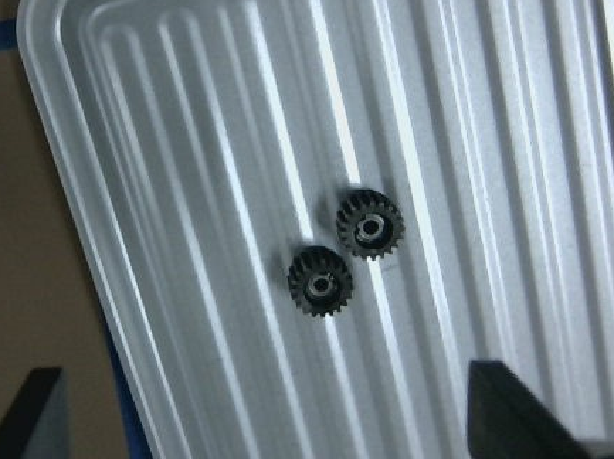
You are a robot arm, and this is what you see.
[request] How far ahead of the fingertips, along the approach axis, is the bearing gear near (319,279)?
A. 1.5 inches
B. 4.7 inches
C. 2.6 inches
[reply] C
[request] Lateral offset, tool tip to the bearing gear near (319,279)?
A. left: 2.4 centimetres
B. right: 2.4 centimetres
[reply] B
